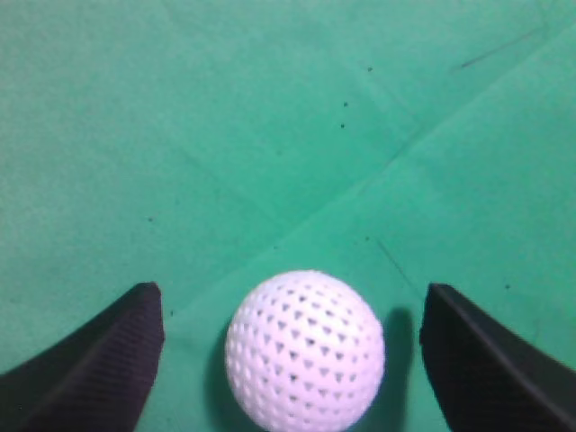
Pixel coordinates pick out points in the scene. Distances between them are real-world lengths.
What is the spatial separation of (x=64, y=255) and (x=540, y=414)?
118 millimetres

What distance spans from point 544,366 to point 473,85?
0.292 feet

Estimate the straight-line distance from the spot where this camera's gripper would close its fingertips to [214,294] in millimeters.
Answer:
28

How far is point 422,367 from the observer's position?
3.69 inches

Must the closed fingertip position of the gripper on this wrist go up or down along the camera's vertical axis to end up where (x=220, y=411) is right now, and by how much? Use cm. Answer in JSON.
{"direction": "down", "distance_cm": 3.3}

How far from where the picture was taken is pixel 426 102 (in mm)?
137

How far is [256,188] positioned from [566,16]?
0.112m

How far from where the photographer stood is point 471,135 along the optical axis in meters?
0.140

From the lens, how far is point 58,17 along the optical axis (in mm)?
119

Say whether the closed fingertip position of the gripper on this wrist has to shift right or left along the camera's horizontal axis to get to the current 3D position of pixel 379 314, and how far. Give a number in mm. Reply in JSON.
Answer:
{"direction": "right", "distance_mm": 27}

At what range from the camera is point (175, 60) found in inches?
4.89

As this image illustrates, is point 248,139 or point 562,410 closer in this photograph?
point 562,410

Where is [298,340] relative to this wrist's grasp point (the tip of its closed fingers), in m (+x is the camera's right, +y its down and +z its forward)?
(0.000, -0.002, -0.026)

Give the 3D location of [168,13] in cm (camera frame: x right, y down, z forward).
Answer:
(-3.3, -5.1, 12.3)

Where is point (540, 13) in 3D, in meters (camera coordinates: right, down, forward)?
(0.079, -0.058, 0.139)

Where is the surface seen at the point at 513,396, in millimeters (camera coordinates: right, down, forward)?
(35, 31, 70)

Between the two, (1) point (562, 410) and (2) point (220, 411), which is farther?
(2) point (220, 411)

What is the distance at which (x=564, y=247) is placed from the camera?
150 millimetres

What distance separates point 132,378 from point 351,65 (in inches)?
3.98

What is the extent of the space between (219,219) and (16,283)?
0.192 feet

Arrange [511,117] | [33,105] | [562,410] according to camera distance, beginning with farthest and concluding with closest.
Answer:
[511,117]
[33,105]
[562,410]

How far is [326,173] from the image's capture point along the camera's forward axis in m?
0.134

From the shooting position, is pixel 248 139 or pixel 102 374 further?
pixel 248 139

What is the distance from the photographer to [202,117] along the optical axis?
0.127 m

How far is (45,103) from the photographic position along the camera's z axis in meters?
0.121

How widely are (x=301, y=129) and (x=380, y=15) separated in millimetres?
41

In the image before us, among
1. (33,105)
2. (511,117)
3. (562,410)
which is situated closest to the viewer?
(562,410)
